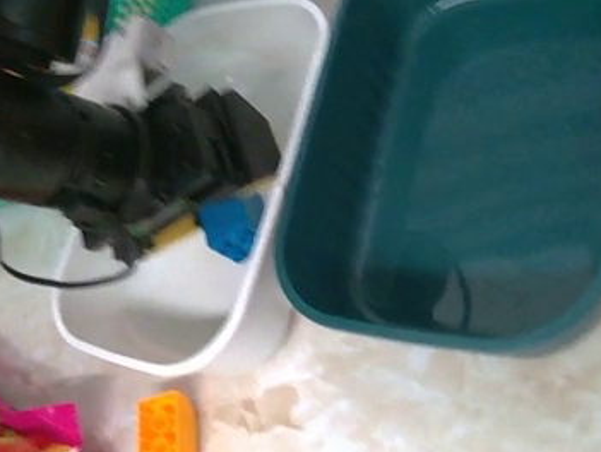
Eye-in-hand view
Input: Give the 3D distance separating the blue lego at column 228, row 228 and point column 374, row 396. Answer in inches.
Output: 5.3 inches
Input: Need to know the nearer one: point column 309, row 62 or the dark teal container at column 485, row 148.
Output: the dark teal container at column 485, row 148
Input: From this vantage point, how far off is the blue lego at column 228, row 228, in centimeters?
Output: 41.9 centimeters
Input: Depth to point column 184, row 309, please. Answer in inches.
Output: 17.9 inches
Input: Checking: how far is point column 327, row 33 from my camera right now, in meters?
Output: 0.395 meters
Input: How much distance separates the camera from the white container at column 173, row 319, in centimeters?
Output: 45.5 centimeters
